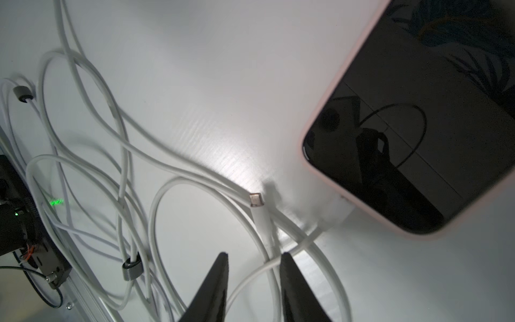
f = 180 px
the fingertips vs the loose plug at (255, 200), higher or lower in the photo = lower
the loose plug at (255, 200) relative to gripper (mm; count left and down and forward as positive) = [-1, -12, 32]
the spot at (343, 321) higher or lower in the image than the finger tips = lower
